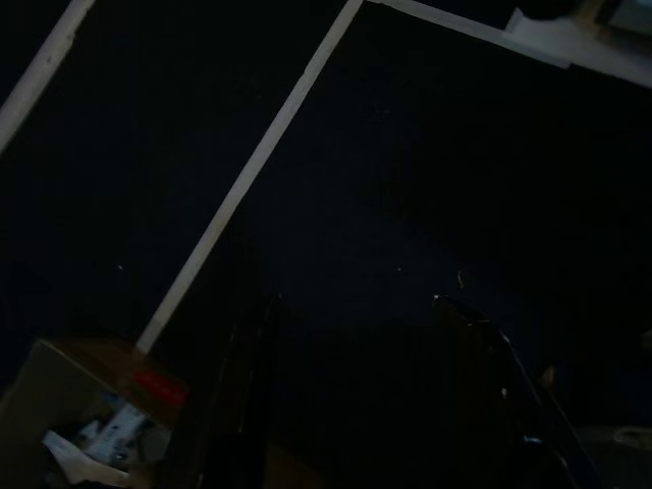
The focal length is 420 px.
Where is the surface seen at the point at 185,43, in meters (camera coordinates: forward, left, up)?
(0.826, 0.287, 0.399)

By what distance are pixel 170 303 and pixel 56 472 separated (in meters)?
0.30

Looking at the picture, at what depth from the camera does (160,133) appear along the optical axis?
2.618ft

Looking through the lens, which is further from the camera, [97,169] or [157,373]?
[97,169]

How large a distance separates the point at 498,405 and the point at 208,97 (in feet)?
2.70

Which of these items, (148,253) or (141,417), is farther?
(148,253)

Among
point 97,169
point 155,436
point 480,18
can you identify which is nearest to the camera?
point 155,436

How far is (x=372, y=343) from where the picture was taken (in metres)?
0.64

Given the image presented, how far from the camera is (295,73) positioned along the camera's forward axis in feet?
2.49

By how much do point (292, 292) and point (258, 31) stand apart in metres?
0.51

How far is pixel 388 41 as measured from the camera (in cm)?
73.1

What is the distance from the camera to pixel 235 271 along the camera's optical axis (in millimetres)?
710

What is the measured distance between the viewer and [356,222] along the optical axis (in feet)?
2.24

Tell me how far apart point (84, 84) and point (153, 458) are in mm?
739

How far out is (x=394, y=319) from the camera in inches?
25.26

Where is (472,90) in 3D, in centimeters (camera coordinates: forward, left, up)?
(68.5, -23.4, 25.3)

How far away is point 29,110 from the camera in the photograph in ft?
2.86

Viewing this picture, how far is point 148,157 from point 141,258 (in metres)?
0.20

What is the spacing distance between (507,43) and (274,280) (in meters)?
0.55

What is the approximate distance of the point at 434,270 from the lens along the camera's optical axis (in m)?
0.65

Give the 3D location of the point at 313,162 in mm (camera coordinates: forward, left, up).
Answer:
(718, 29, 140)

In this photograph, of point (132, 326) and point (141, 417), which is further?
point (132, 326)

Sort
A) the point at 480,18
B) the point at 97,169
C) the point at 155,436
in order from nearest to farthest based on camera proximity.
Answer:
1. the point at 155,436
2. the point at 480,18
3. the point at 97,169
